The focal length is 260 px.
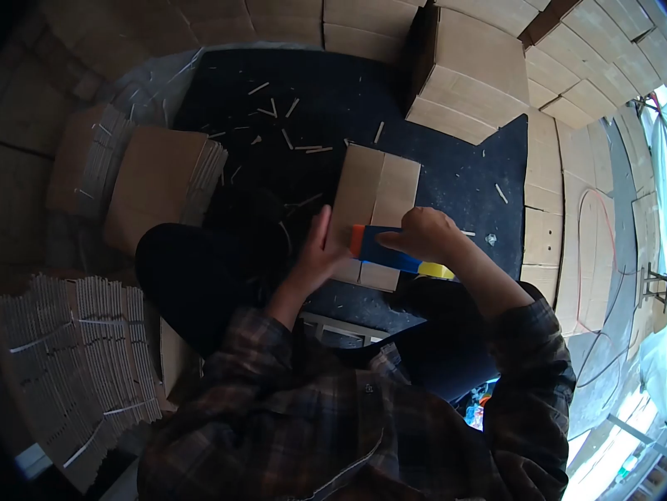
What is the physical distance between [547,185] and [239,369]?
1051mm

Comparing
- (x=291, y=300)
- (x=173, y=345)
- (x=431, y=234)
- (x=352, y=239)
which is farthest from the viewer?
(x=173, y=345)

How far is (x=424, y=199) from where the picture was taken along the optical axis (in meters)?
0.701

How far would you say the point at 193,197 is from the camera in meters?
0.603

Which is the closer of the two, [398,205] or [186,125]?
[398,205]

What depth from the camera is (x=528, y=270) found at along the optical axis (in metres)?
0.701

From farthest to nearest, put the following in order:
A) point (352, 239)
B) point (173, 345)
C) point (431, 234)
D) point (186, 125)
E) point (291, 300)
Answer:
point (186, 125), point (173, 345), point (352, 239), point (291, 300), point (431, 234)

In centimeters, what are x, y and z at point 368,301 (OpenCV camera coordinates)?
(9.6, 14.1, 70.9)

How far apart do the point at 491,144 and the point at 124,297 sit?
1115 millimetres

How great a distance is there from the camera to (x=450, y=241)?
0.903 feet

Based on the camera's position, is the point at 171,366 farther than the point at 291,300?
Yes

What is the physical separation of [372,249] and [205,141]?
0.522 m

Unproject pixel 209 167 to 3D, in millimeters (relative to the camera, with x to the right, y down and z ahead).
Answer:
(-339, -221, 619)

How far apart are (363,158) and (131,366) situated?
0.708 metres

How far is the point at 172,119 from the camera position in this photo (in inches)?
27.13

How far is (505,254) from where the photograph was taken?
2.276 ft

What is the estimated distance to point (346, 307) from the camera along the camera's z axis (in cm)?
70.9

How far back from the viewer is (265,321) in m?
0.347

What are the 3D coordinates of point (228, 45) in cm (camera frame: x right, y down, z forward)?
(-41.4, -76.5, 68.7)

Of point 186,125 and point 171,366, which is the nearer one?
point 171,366

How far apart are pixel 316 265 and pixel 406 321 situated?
0.434 meters

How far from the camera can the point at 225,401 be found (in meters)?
0.219

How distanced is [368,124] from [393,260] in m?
0.506
